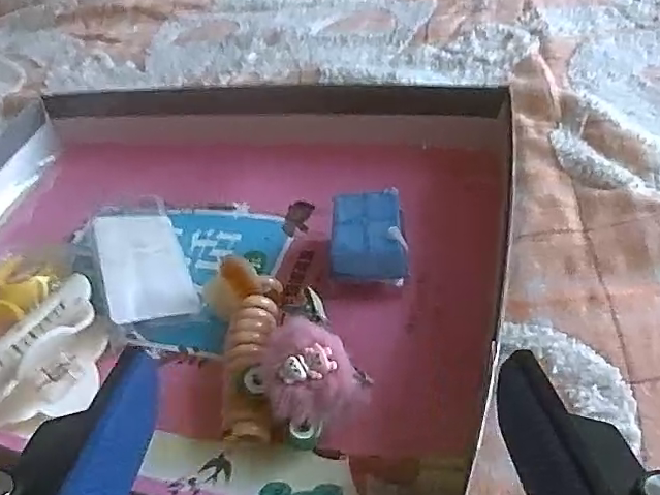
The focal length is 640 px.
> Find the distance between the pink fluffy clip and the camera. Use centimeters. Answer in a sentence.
It's roughly 20.1 centimetres from the lens.
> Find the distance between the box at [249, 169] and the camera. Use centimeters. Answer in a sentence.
It's roughly 34.3 centimetres from the lens.
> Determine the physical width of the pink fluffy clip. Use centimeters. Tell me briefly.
3.0 centimetres, roughly.
